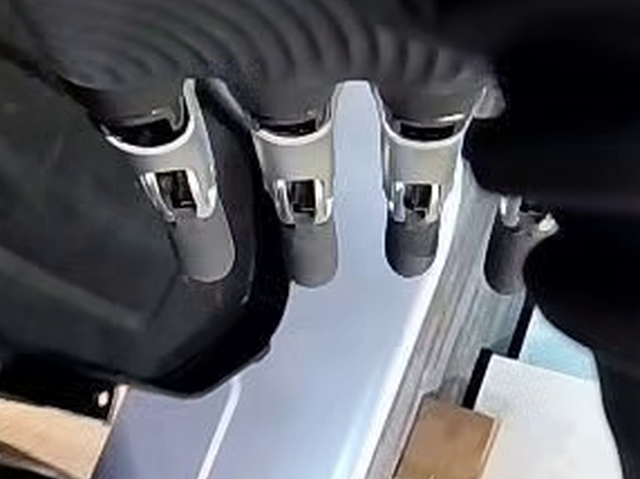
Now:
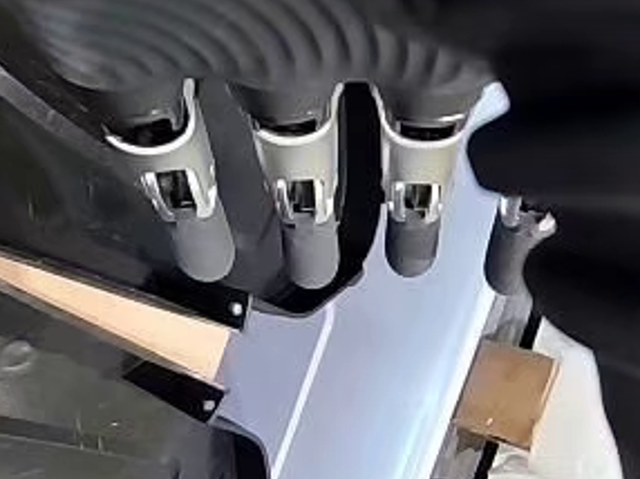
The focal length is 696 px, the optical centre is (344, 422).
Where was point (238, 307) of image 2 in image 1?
[103, 397]
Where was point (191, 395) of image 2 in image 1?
out of view
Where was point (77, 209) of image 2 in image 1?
out of view
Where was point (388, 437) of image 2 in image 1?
out of view
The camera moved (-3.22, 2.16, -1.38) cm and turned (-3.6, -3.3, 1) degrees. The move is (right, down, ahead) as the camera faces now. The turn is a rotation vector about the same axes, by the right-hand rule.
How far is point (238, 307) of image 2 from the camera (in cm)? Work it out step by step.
Same point in image 1: (103, 397)
Lens distortion: small
Without the rotation = (103, 397) rotated by (3.6, 3.3, -1) degrees = (145, 358)
Shift in x = 145 - 238 = -93 px
Pixels from centre = 145 - 344 = -199 px
Depth = (focal length * move right - pixels from centre * move ahead) / shift = (696 * (-3.22) - (-199) * (-1.38)) / (-93) = (-2241.12 - 274.62) / (-93) = -2515.74 / (-93) = 27.1 cm
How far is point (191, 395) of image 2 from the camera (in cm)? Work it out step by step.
Same point in image 1: out of view, so can't triangulate
Estimated depth ~ 27.4 cm
